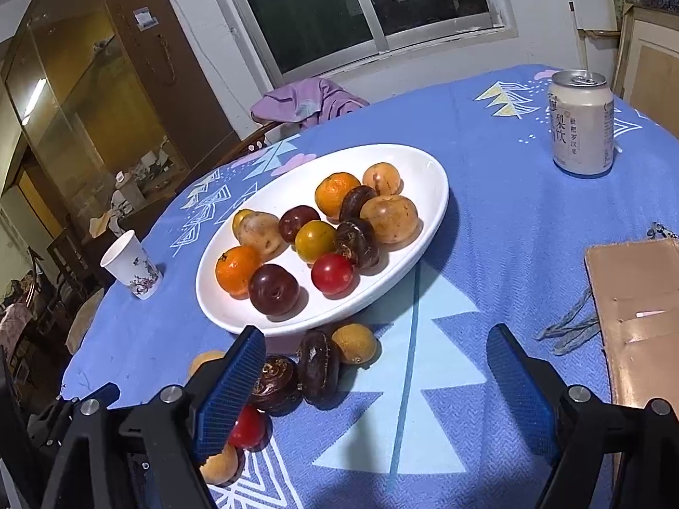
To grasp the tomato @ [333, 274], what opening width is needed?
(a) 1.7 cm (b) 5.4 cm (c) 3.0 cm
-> c
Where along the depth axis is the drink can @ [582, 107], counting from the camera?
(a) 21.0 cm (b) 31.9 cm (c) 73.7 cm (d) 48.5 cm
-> a
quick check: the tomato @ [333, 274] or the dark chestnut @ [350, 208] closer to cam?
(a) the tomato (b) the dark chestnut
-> a
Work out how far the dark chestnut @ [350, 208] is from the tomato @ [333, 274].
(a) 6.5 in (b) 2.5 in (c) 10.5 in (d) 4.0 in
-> b
